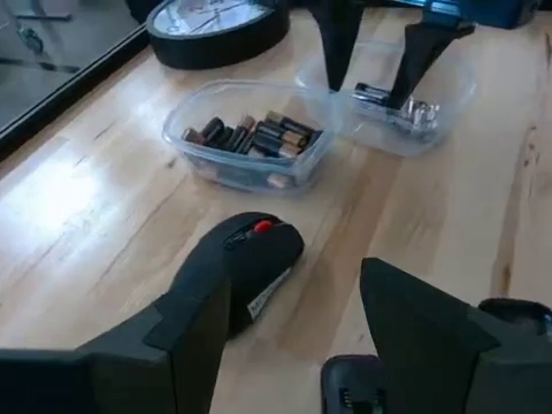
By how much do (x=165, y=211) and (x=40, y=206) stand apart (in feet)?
0.436

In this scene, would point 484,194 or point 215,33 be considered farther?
point 215,33

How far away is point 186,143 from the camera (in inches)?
13.17

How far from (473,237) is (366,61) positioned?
261mm

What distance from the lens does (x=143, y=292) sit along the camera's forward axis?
0.269 m

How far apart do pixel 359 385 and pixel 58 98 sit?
474mm

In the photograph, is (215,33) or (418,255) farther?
(215,33)

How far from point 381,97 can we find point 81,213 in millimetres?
285

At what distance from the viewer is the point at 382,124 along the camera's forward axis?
32.6 centimetres

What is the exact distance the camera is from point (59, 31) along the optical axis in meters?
3.066

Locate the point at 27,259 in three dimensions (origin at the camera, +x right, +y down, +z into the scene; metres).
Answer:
(-0.212, 0.045, 0.306)

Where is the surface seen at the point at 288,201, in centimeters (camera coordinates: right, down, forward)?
(1.0, -0.4, 30.9)

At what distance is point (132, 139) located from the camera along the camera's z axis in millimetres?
401

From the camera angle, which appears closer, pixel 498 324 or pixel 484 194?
pixel 498 324

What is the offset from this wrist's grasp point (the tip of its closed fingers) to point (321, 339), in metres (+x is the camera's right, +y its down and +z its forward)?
(0.022, 0.062, 0.120)

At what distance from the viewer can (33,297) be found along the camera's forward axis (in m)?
0.279

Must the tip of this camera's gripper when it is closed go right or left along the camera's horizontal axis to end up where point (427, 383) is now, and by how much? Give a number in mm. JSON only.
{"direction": "right", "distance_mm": 24}

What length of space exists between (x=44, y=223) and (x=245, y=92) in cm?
25.0

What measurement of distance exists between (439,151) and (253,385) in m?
0.242

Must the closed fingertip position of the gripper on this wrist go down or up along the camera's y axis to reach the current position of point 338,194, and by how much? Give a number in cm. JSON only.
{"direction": "up", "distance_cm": 3.0}

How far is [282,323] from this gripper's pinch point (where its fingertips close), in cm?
14.2

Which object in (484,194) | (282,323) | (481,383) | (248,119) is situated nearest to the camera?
(481,383)

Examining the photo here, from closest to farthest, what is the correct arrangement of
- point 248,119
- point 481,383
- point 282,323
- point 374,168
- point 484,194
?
1. point 481,383
2. point 282,323
3. point 484,194
4. point 374,168
5. point 248,119

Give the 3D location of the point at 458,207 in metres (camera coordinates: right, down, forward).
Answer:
(0.136, 0.000, 0.283)

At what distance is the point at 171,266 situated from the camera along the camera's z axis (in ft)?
0.924

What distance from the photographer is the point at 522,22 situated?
0.772 ft

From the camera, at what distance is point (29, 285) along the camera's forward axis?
0.287 meters
